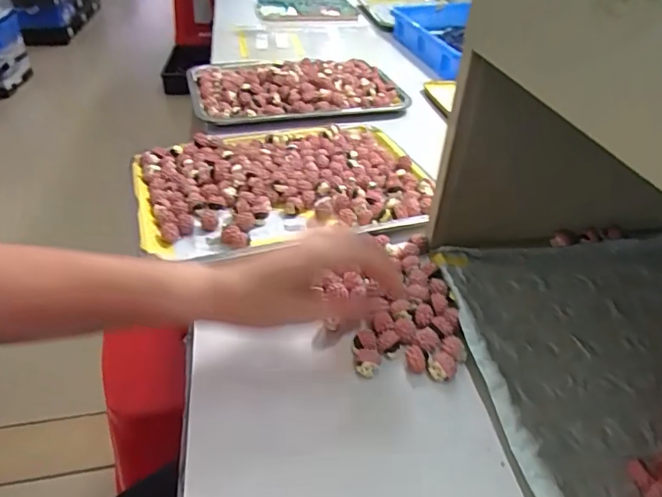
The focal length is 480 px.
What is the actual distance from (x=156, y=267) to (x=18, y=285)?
9.9 cm

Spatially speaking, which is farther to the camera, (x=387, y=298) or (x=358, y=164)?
(x=358, y=164)

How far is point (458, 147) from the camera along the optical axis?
0.454 meters

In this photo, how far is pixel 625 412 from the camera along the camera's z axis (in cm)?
35.8

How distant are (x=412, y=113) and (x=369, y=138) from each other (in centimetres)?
16.8

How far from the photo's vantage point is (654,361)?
40.2cm

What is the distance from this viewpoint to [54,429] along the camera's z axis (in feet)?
3.960

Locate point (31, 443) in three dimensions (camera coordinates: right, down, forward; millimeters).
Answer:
(-737, 479, 1184)

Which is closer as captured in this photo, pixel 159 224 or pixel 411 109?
pixel 159 224

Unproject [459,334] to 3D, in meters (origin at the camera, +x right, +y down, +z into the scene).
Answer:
(0.109, 0.073, 0.409)

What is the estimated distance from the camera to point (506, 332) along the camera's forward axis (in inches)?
16.09

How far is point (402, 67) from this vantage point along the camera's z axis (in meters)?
1.103

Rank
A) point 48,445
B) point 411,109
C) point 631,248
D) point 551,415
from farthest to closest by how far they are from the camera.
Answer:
1. point 48,445
2. point 411,109
3. point 631,248
4. point 551,415

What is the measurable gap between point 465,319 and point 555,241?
0.167m

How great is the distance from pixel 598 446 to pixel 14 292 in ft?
1.401

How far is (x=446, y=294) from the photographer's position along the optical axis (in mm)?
449

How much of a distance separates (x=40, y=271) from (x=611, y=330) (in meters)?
0.468

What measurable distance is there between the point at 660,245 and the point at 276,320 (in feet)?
1.380

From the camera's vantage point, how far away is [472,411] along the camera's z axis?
36.7cm

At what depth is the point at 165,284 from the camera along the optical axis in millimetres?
348

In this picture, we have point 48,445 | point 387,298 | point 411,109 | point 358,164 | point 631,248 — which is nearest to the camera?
point 387,298

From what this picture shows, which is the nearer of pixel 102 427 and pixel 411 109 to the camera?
pixel 411 109

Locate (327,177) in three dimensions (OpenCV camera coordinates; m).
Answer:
(-0.004, -0.090, 0.611)
